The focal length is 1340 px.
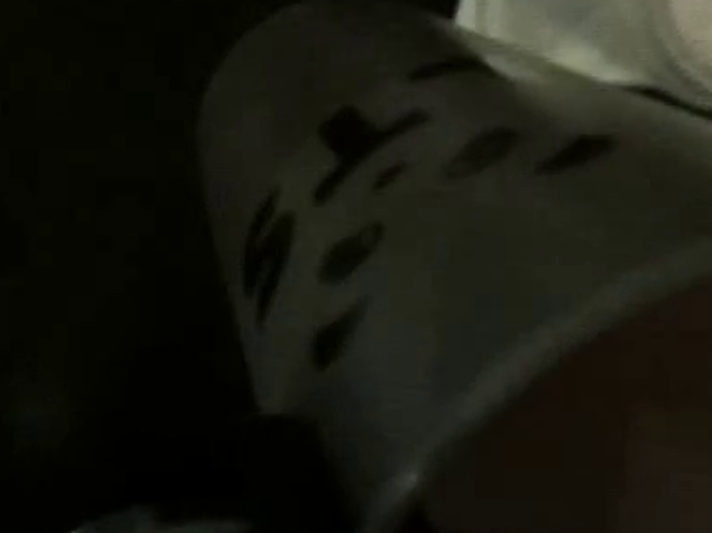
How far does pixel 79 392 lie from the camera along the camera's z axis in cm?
46.2

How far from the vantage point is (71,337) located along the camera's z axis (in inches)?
17.80

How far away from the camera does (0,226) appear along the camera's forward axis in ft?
1.40

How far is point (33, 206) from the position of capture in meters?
0.43

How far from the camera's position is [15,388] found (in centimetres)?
45.5

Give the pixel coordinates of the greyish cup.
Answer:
[512,193]

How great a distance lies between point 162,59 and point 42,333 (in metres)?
0.10

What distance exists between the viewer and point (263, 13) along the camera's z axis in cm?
42.0

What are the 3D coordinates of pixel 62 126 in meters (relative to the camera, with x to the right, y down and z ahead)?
(-0.092, -0.045, 0.418)

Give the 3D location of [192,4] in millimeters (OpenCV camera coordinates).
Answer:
(-50, -80, 413)

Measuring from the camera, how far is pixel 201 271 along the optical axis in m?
0.45

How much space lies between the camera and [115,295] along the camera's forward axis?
17.70 inches
